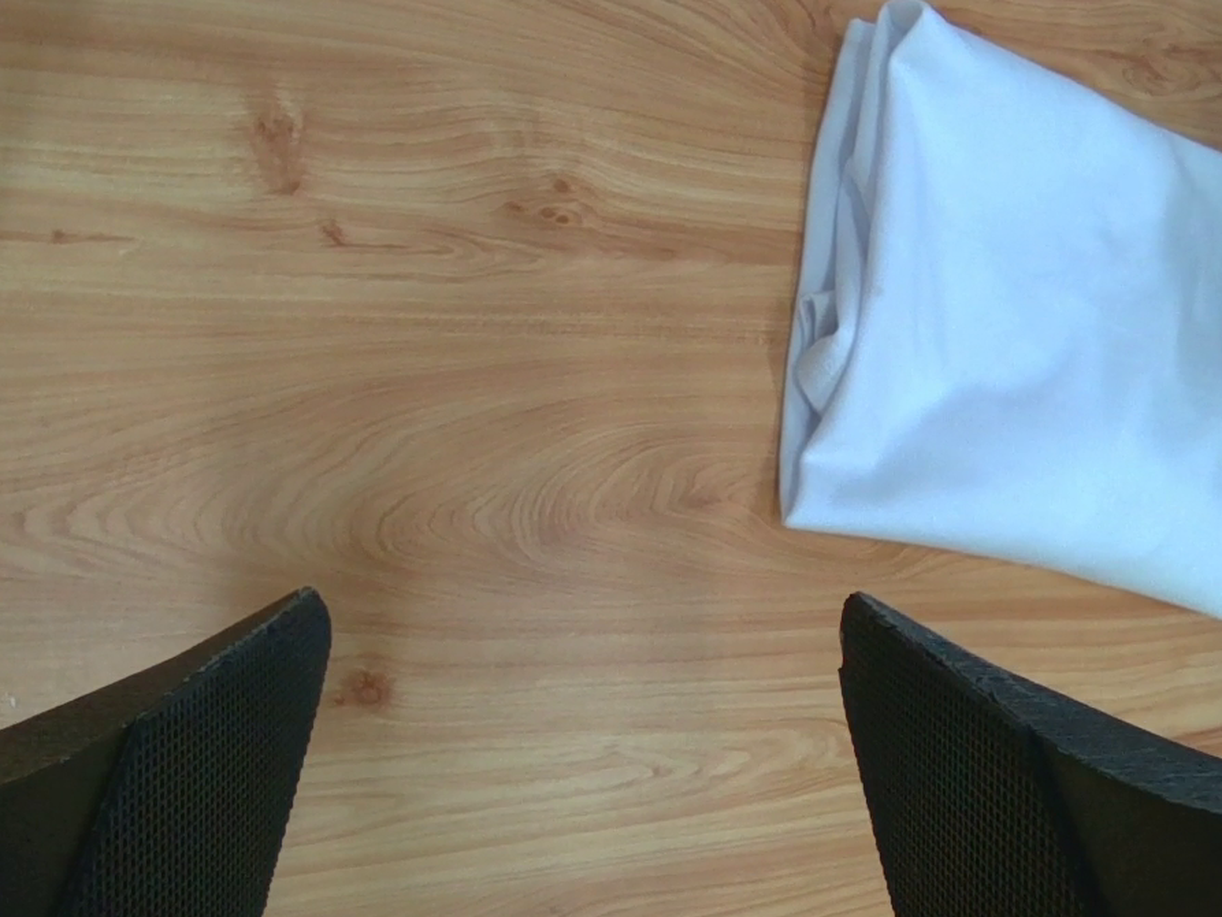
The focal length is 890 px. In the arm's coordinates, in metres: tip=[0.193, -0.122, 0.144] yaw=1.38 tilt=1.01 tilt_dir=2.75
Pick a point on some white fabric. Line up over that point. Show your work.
White fabric: at (1028, 426)
Spot straight below the gripper: (448, 603)
Offset right in the picture ≈ 0.205 m
Offset up in the picture ≈ 0.066 m
Picture right, in the arm's axes = (cos(yaw), sin(yaw)) = (cos(1.38), sin(1.38)) = (0.190, 0.982)
Picture up, in the arm's axes = (-sin(yaw), cos(yaw)) = (-0.982, 0.190)
Move = offset right × picture right + offset up × picture up = 0.205 × (0.190, 0.982) + 0.066 × (-0.982, 0.190) = (-0.026, 0.214) m
Goal = tip + move = (0.193, -0.122) + (-0.026, 0.214) = (0.167, 0.092) m
Distance to move = √((-0.026)² + 0.214²) = 0.216 m
Lined up already (within 0.02 m)? 0.216 ≥ 0.02, so no
